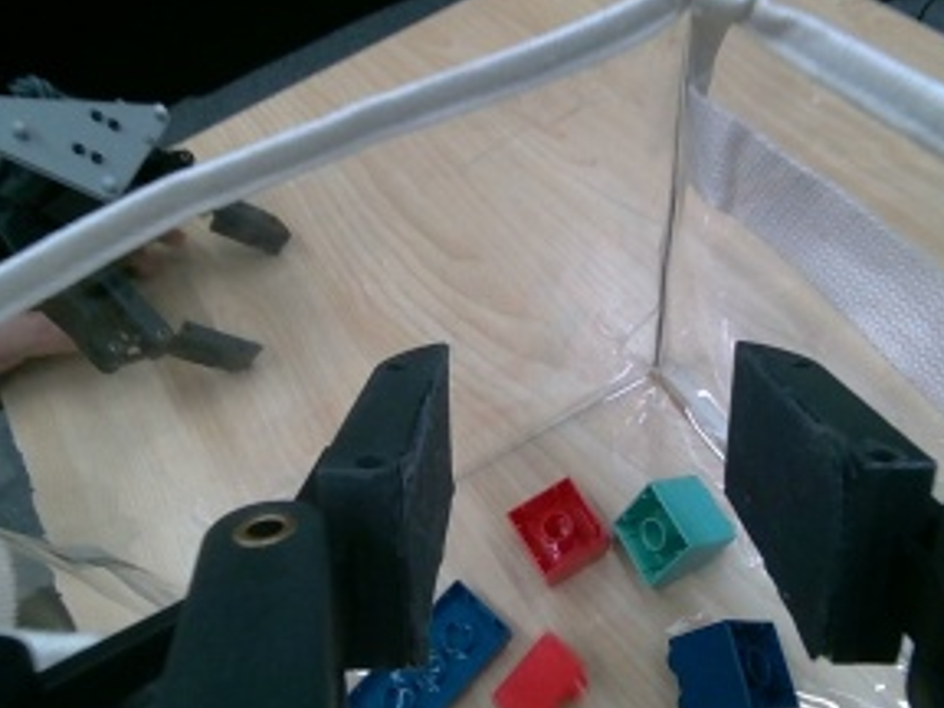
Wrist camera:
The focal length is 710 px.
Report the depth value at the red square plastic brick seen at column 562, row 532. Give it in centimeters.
29.7
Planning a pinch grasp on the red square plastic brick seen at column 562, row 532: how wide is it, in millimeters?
31
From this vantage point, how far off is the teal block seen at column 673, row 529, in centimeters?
28.7
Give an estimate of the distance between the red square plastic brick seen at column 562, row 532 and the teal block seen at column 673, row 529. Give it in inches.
1.8
